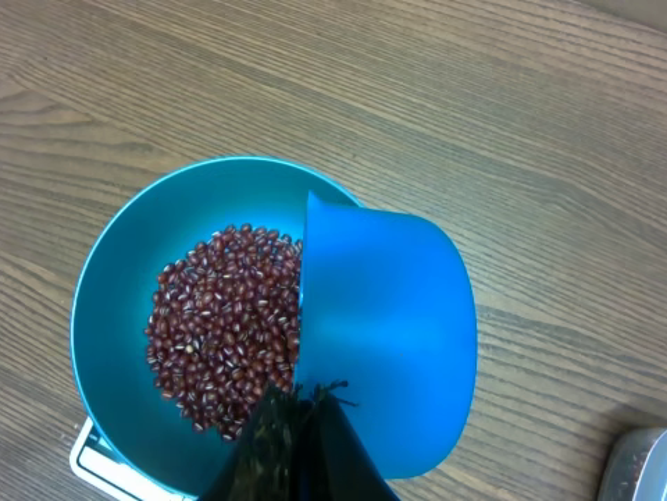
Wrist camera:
> What's the distance between the surface at (x=274, y=228) and the surface at (x=409, y=63)? Give it in millimeters.
181 millimetres
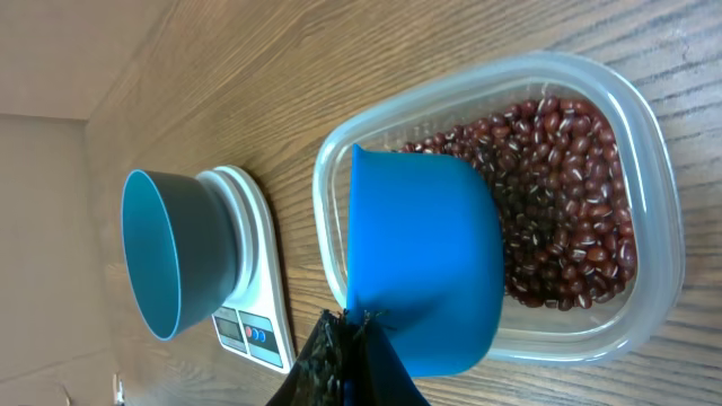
> What's the distance between the surface at (x=697, y=128) and the surface at (x=516, y=35)? Give it in millimeters.
95 millimetres
